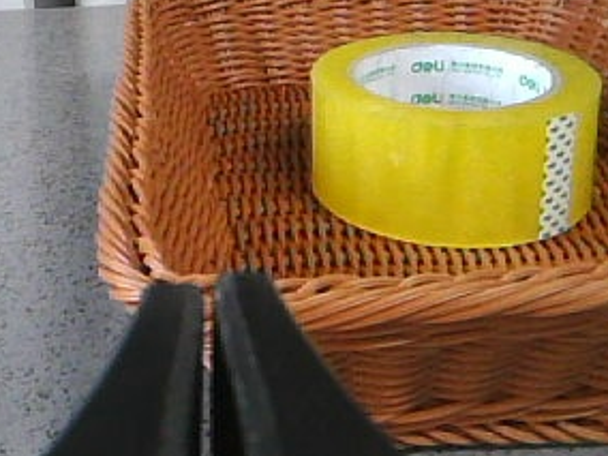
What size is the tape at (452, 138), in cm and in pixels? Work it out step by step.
Actual size ≈ 10.6 cm
Edges: (314, 129), (593, 149)
Size in pixels = √((593 − 314)² + (149 − 129)²) = 280 px
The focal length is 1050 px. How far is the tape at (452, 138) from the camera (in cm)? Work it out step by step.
Depth = focal length × actual size ÷ size in pixels = 1050 × 10.6 ÷ 280 = 39.8 cm
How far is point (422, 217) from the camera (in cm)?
38.9
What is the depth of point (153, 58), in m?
0.459
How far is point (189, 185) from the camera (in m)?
0.395
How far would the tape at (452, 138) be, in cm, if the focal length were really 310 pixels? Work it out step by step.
Depth = focal length × actual size ÷ size in pixels = 310 × 10.6 ÷ 280 = 11.7 cm
